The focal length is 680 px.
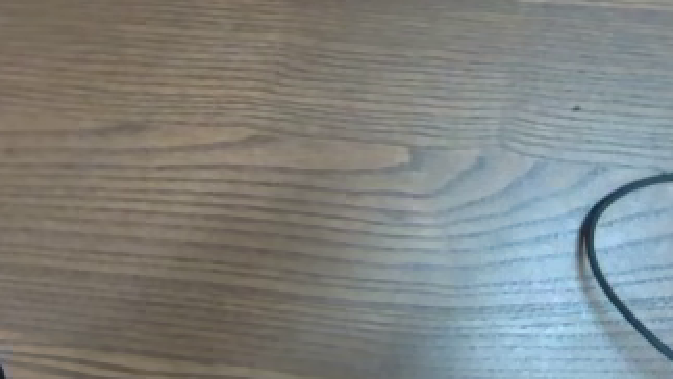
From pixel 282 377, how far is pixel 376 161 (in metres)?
0.121

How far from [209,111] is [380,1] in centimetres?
11.4

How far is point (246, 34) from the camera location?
0.382 metres

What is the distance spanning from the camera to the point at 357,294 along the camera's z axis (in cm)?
35.0

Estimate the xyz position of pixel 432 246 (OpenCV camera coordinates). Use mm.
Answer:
(50, 29, 351)

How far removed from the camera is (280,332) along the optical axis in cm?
35.0

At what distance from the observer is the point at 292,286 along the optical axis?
1.162 feet

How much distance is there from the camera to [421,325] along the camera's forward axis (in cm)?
34.5

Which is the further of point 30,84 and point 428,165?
point 30,84

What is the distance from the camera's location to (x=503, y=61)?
36.6cm

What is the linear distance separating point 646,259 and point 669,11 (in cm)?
13.7

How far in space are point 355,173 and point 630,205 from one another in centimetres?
14.3

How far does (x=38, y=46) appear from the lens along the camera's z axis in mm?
392

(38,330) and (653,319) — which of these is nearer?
(653,319)

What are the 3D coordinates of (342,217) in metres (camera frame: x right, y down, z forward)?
(0.003, 0.015, 0.358)

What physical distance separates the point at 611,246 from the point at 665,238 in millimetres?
28

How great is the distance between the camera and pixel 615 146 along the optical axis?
0.352 m

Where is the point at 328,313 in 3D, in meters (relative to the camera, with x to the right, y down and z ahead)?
(-0.004, 0.063, 0.350)

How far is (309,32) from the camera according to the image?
379mm

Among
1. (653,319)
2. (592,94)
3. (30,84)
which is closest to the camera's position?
(653,319)

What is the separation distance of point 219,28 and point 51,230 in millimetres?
145

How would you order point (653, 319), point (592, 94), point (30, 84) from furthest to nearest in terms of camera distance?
point (30, 84) > point (592, 94) > point (653, 319)

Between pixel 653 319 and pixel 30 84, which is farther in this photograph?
pixel 30 84
